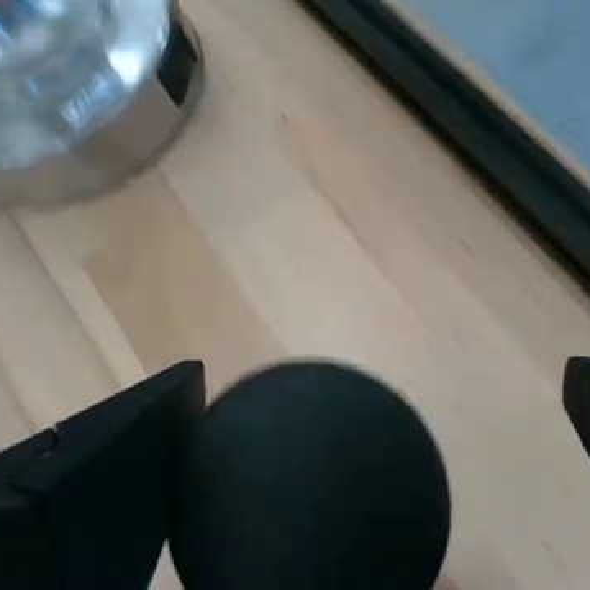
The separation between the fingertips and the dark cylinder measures 3 cm.
